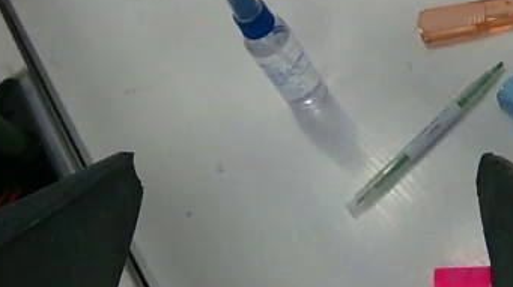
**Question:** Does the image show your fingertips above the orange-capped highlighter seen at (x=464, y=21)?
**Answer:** no

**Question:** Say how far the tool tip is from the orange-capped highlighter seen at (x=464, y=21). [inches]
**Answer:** 11.9in

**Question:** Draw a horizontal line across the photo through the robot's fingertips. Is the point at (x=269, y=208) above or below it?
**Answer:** below

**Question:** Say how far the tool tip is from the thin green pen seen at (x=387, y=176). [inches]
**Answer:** 9.8in

